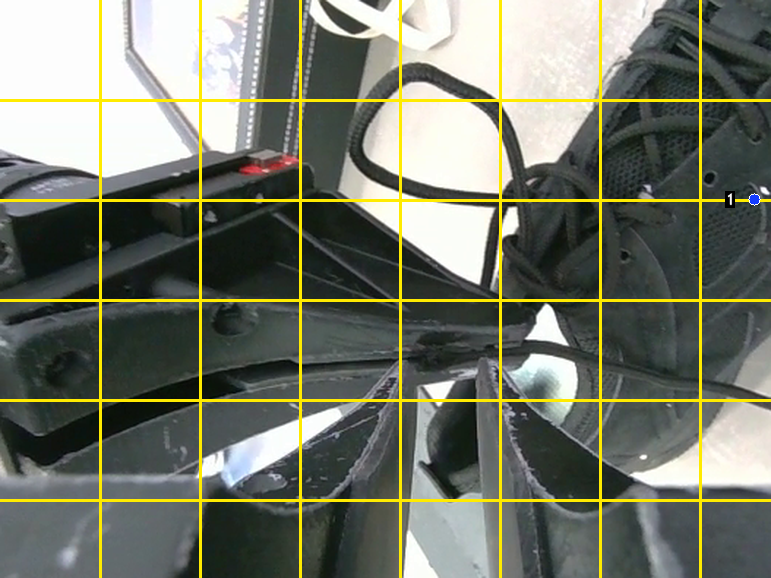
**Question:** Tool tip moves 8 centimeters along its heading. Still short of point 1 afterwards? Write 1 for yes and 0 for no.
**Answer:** 0

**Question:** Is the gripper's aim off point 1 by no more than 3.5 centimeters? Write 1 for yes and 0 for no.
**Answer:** 0

